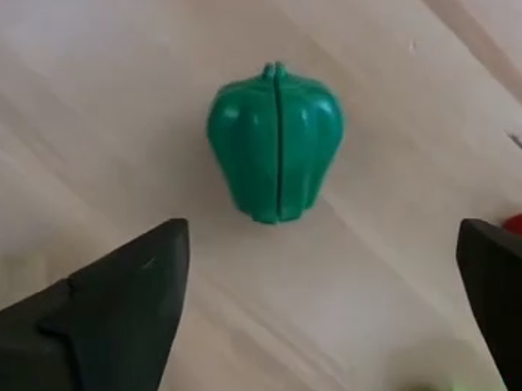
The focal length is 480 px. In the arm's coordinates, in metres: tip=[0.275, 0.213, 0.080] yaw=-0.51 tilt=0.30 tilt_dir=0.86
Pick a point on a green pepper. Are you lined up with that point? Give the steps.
Green pepper: pixel (275, 163)
Going straight down, the gripper lands at: (309, 204)
Error right in the image ≈ -0.013 m
Error up in the image ≈ 0.015 m
Image right, in the arm's axes = (cos(yaw), sin(yaw)) = (cos(-0.51), sin(-0.51)) = (0.873, -0.488)
Image up, in the arm's axes = (-sin(yaw), cos(yaw)) = (0.488, 0.873)
Move = error right × image right + error up × image up = -0.013 × (0.873, -0.488) + 0.015 × (0.488, 0.873) = (-0.004, 0.019) m
Target = tip + move = (0.275, 0.213) + (-0.004, 0.019) = (0.271, 0.232) m
Distance to move = √((-0.004)² + 0.019²) = 0.019 m
Lined up (within 0.02 m)? 0.019 < 0.02, so yes
